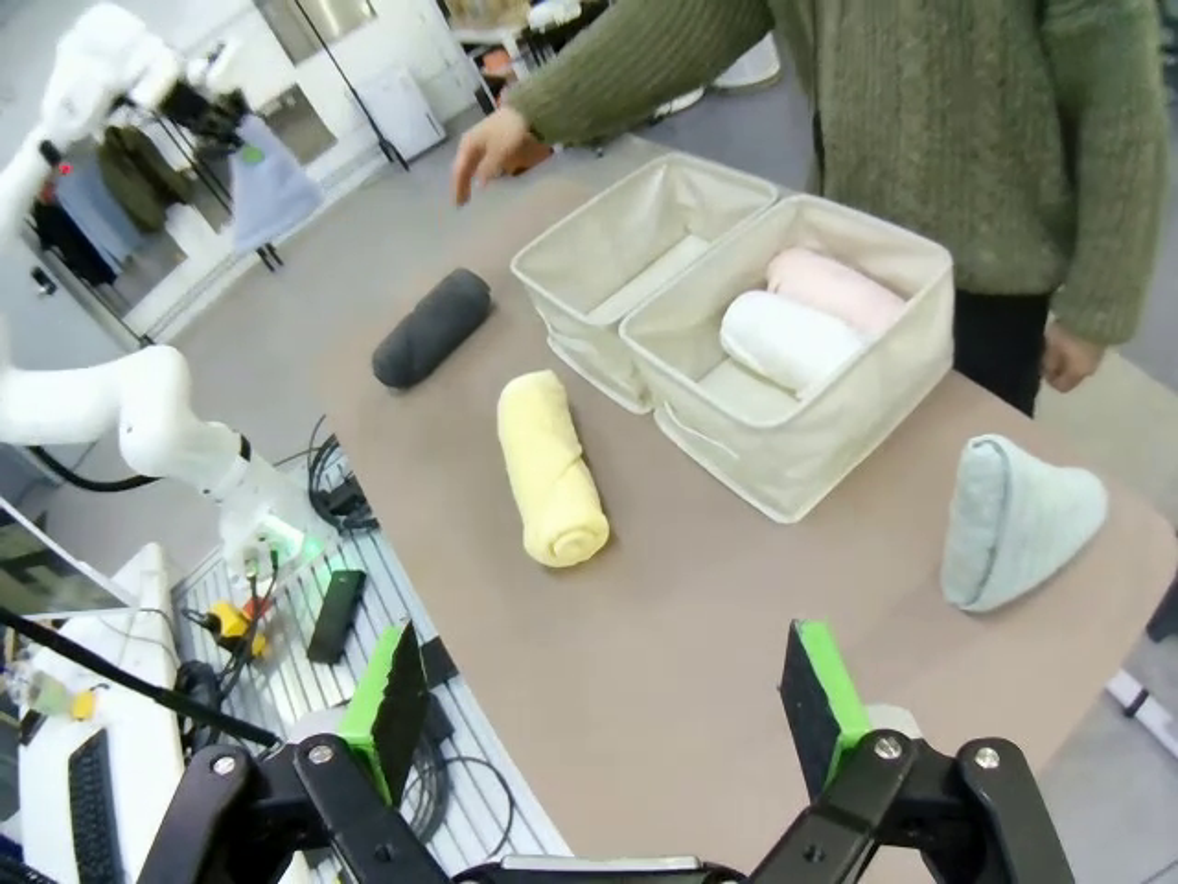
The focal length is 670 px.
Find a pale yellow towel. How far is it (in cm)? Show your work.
Pixel: (565, 529)
Endpoints: (511, 482), (583, 459)
Apparent span = √((583 − 511)² + (482 − 459)²) = 76 px
Real span ≈ 7.8 cm
Depth = focal length × real span ÷ apparent span = 670 × 7.8 ÷ 76 = 68.8 cm
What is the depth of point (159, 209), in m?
3.156
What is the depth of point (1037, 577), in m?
0.461
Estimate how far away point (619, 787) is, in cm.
52.9
